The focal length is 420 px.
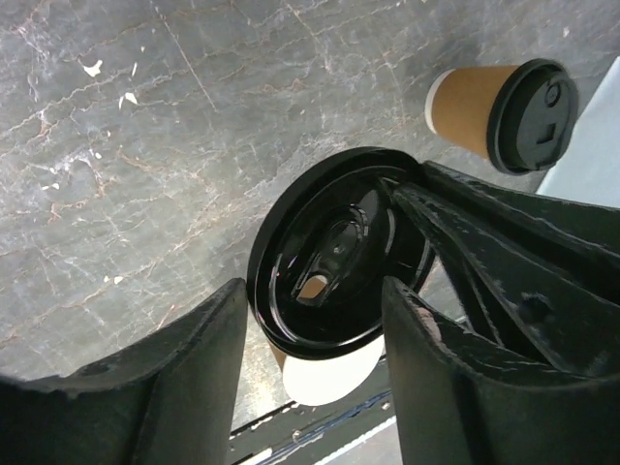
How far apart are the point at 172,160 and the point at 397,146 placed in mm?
200

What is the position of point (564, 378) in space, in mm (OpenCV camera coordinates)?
(42, 24, 68)

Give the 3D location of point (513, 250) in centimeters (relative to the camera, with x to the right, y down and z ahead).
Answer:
(5.9, 0.5, 12.0)

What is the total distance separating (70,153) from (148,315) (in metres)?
0.135

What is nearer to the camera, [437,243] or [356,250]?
[437,243]

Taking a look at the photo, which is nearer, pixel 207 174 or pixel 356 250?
pixel 356 250

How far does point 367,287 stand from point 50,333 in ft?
0.795

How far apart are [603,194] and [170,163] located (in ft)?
1.502

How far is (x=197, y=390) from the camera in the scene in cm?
7.9

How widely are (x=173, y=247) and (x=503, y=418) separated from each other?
0.298 metres

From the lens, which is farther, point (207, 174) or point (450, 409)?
point (207, 174)

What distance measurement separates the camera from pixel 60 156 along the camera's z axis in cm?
25.9

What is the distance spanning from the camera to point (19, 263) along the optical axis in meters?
0.272

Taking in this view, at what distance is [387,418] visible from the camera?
21.66 inches

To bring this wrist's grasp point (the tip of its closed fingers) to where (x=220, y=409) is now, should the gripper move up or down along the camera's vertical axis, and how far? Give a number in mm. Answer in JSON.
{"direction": "down", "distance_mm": 22}

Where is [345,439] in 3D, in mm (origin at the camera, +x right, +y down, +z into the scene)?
(45, 260, 522)

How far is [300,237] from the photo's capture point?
16.0 centimetres

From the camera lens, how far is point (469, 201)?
14.1 centimetres

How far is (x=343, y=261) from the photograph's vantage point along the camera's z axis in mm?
177

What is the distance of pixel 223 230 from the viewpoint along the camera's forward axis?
1.089 ft

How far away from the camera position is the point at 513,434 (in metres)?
0.050

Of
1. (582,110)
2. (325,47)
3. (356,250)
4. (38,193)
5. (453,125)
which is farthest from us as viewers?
(582,110)

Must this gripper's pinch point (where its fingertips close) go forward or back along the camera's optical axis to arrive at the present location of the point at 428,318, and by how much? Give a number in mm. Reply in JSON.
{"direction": "back", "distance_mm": 46}

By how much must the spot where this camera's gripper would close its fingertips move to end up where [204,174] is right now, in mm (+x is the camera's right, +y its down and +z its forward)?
(-78, -61, 158)

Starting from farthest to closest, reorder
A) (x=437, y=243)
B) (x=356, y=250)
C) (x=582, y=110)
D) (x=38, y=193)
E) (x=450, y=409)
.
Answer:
(x=582, y=110) → (x=38, y=193) → (x=356, y=250) → (x=437, y=243) → (x=450, y=409)

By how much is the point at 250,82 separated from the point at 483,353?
10.34 inches

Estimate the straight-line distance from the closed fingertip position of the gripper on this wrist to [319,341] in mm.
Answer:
34
